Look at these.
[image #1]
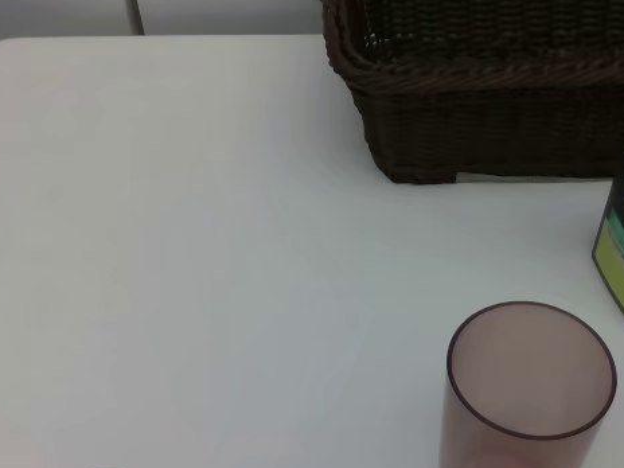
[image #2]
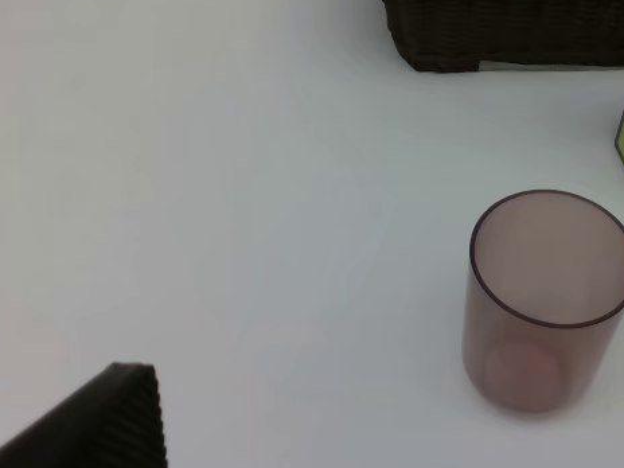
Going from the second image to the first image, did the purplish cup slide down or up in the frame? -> down
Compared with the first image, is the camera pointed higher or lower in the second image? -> lower
